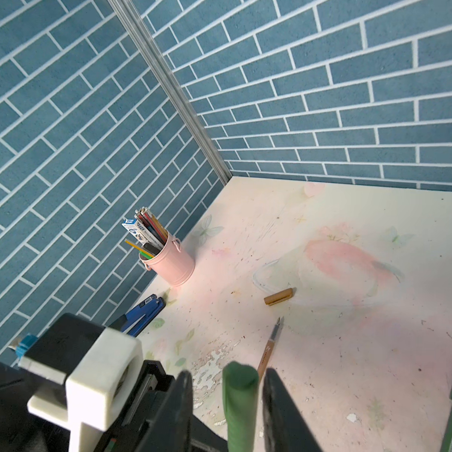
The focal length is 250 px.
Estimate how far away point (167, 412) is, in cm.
7.3
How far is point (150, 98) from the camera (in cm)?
69.5
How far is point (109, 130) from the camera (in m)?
0.64
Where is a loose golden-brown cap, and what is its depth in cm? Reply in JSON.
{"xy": [278, 296], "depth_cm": 49.4}
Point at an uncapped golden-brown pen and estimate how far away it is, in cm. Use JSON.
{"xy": [270, 346], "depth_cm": 44.7}
